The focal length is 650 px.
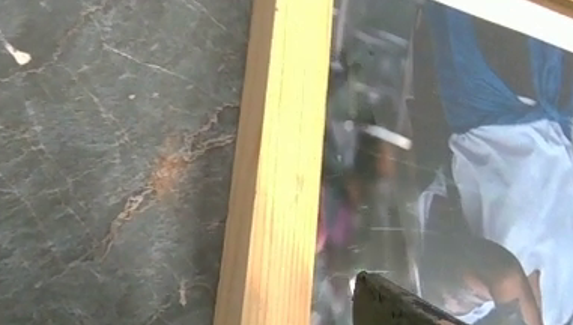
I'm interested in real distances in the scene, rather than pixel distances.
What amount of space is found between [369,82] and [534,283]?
0.092 metres

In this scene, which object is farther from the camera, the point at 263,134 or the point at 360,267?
the point at 360,267

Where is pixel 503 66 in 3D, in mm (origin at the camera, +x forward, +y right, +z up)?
(275, 82, 37)

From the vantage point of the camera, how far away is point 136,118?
0.196m

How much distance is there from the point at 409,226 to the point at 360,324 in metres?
0.088

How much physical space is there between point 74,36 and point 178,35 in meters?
0.035

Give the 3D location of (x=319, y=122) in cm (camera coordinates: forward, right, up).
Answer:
(20.3, 0.9, 1.2)

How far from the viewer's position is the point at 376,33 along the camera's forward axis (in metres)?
0.249

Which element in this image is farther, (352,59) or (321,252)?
(352,59)

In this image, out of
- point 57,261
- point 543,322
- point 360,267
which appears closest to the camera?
point 57,261

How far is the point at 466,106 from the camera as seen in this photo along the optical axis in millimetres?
260

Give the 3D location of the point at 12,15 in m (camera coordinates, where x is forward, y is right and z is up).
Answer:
(0.188, -0.082, 0.045)

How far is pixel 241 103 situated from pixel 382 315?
0.102 meters

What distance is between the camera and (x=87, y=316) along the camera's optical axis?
16.8 centimetres

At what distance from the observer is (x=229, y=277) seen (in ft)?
0.606

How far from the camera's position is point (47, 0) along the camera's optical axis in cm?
19.5

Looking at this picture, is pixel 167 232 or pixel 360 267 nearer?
pixel 167 232

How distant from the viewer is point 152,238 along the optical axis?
0.607 feet

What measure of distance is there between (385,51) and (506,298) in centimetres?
9.6

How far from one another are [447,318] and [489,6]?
19.2cm

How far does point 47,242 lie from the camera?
0.557 feet

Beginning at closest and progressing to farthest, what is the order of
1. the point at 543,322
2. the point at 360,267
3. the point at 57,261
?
the point at 57,261, the point at 360,267, the point at 543,322

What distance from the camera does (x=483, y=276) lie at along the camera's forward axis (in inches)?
9.25
